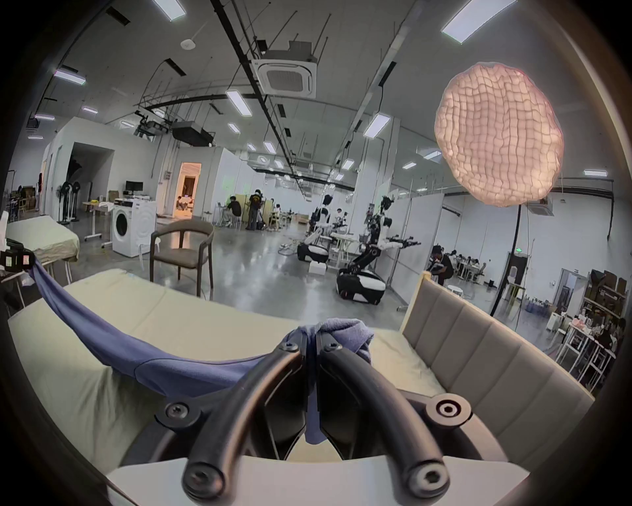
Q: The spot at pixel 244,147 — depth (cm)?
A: 691.7 cm.
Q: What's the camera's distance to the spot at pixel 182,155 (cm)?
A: 561.2 cm.
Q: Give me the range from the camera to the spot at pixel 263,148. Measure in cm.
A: 698.0 cm.
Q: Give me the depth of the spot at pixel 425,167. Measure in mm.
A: 6631 mm.
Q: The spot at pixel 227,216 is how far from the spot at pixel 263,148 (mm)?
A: 3395 mm.
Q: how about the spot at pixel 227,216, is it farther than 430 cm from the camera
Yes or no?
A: Yes.
